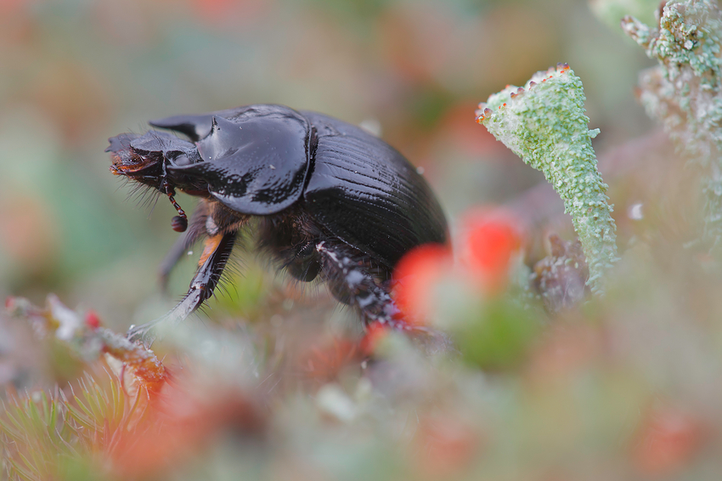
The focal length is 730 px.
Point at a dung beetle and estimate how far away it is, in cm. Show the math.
Location: (290, 199)
Edges: (106, 150), (445, 237)
Size in pixels = √((445 - 106)² + (237 - 150)²) = 350 px
Real size ≈ 1.7 cm
Depth = focal length × real size / size in pixels = 730 × 1.7 / 350 = 3.5 cm
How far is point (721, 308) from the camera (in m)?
0.02
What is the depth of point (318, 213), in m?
0.03
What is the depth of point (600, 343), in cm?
2.0
